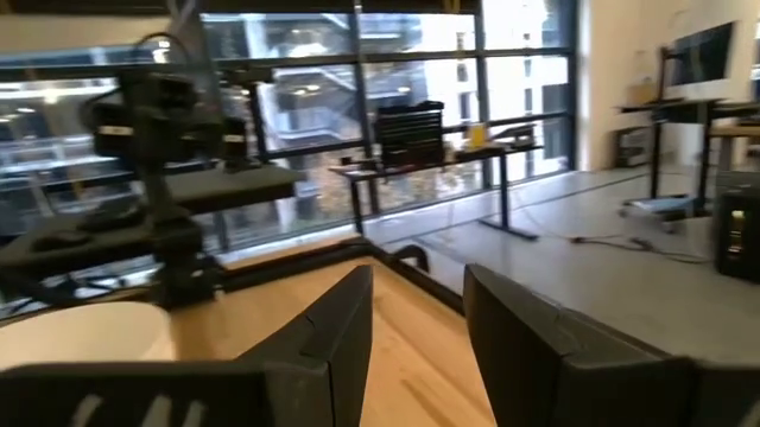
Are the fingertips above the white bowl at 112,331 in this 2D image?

yes

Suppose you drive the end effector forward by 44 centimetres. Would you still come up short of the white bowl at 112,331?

no

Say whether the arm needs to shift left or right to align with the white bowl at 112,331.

left

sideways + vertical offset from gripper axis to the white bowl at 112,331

left 25.3 centimetres; down 15.8 centimetres

